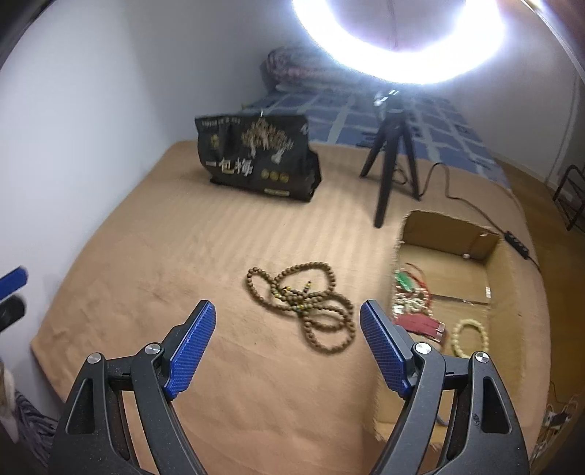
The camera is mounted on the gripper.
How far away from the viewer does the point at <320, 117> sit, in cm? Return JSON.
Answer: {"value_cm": 65.9}
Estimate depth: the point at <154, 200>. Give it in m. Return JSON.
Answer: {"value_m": 0.447}
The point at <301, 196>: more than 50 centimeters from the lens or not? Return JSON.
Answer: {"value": false}
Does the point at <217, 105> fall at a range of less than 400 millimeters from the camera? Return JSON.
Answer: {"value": false}
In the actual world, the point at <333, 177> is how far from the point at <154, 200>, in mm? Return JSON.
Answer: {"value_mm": 398}
